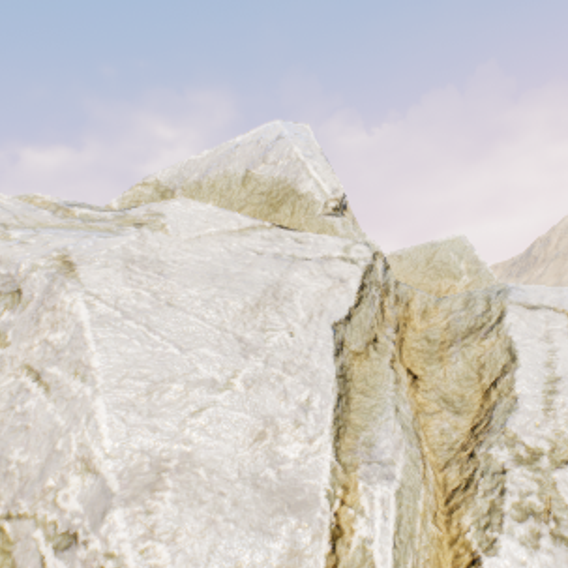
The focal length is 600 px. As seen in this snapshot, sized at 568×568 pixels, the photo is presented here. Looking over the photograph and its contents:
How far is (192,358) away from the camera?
6.79m

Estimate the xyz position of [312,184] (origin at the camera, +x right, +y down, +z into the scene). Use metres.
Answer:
(0.56, -1.69, 10.39)

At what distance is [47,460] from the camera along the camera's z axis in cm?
605

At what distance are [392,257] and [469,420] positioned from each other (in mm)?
8081

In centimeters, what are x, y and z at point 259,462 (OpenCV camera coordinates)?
(-19, 174, 591)

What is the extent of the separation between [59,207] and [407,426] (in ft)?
22.1

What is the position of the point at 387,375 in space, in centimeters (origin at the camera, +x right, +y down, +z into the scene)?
(145, 126, 803)

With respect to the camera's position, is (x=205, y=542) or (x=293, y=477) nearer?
(x=205, y=542)

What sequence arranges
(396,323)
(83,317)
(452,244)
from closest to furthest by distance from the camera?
(83,317), (396,323), (452,244)

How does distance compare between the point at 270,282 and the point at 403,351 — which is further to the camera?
the point at 403,351

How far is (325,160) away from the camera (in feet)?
35.8

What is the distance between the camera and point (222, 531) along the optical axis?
529cm

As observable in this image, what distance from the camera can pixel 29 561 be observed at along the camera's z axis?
5573mm

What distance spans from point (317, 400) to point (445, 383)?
274 cm

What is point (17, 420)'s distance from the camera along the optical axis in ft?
21.6

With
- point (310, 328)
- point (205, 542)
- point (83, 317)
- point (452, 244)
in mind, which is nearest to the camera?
point (205, 542)

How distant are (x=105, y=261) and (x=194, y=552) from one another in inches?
153

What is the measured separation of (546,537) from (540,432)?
1.41 metres

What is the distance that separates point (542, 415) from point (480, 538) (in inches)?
80.5

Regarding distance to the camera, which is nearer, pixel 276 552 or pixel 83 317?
pixel 276 552

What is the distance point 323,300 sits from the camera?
812 centimetres

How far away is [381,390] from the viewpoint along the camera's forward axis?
769 centimetres

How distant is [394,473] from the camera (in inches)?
248
